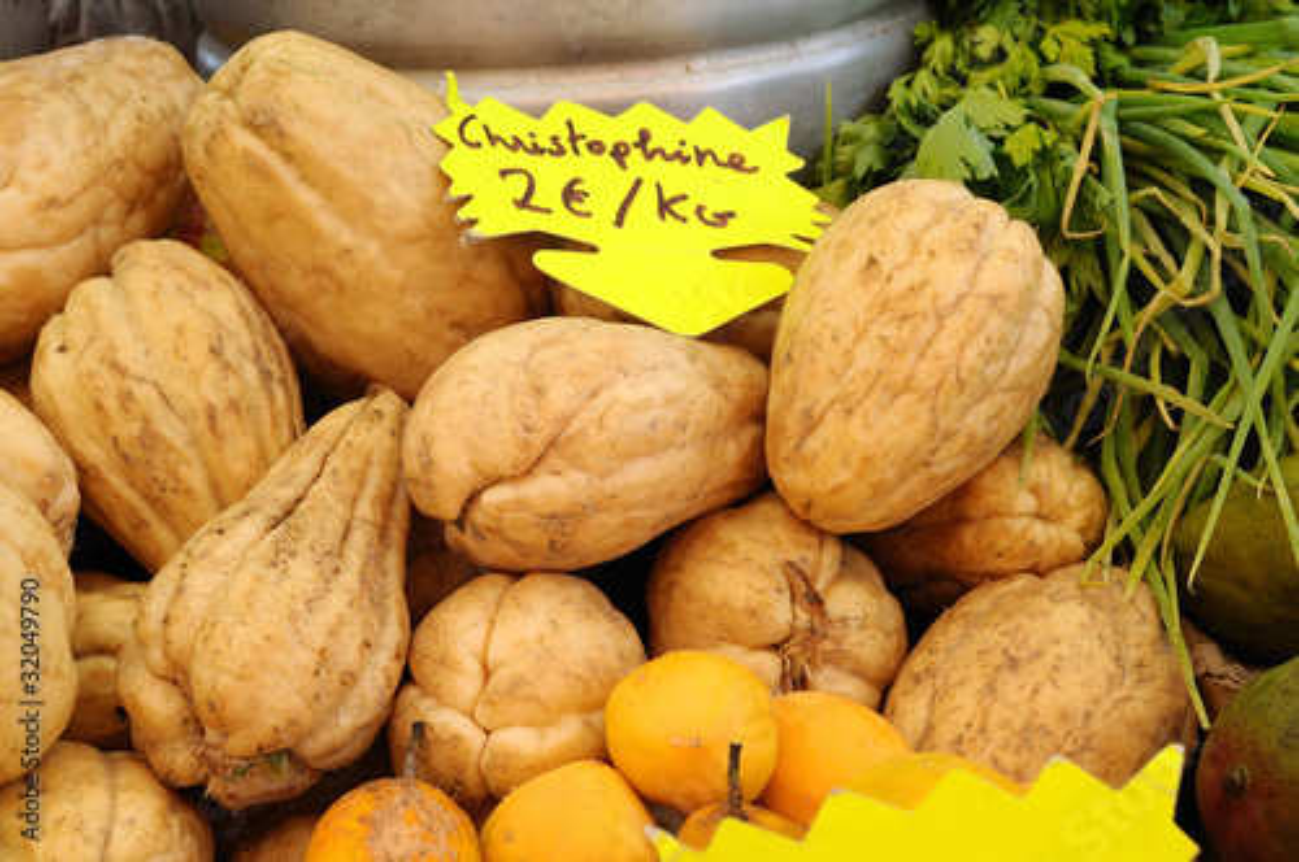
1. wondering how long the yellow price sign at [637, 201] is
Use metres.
0.160 m.
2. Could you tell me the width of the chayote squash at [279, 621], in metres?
0.085 m.
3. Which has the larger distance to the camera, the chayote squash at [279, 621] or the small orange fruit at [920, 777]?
The chayote squash.
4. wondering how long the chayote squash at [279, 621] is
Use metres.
0.146 m.
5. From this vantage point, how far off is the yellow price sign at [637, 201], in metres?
0.754 m.
